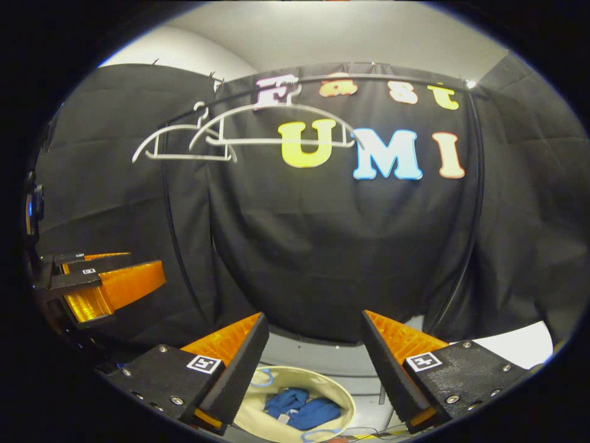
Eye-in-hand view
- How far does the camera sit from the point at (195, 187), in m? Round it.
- about 0.92 m
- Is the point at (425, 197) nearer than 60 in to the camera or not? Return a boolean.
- true
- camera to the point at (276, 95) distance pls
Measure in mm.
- about 957 mm
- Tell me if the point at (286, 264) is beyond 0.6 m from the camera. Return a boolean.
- true
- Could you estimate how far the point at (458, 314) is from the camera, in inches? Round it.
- about 29 in
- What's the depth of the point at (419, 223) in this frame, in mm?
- about 808 mm
